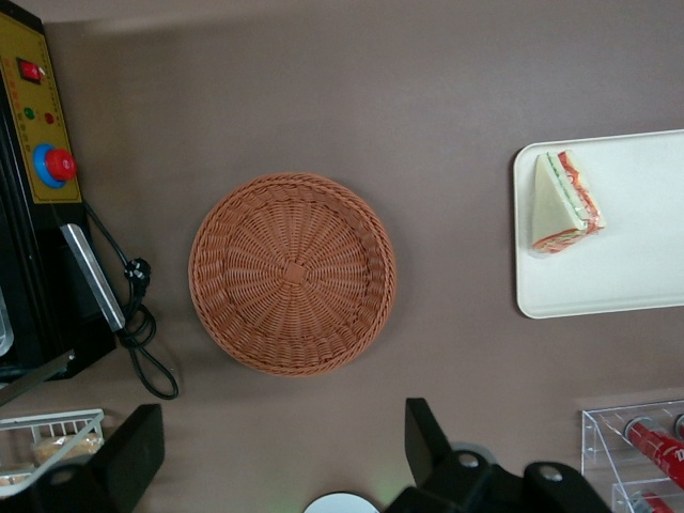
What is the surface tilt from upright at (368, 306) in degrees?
41
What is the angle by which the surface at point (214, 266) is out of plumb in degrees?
41
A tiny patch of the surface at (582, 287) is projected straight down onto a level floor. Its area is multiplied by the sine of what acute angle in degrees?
90
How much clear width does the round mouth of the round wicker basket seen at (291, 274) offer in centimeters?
27.5
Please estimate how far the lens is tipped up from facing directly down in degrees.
9
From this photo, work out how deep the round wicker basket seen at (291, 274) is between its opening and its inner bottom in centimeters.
4.3
